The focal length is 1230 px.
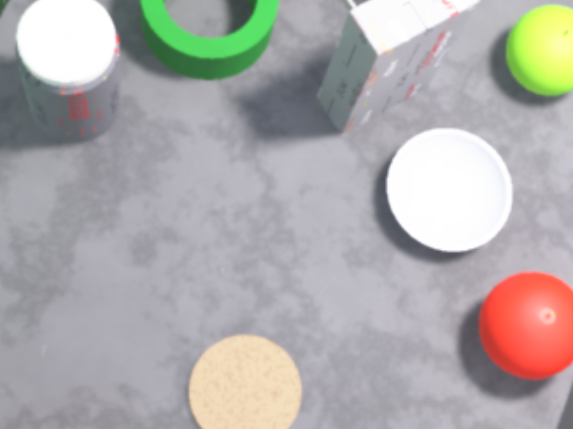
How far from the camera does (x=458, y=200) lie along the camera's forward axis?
3.290ft

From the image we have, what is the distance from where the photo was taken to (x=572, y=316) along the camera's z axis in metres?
0.92

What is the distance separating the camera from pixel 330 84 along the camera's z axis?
38.19 inches

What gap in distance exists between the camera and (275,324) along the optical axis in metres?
0.96

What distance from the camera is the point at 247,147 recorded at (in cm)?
99.9

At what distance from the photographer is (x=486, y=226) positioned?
0.99 meters

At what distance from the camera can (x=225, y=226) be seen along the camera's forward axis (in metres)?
0.98

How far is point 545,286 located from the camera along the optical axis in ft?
3.03

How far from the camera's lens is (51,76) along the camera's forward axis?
2.806 ft
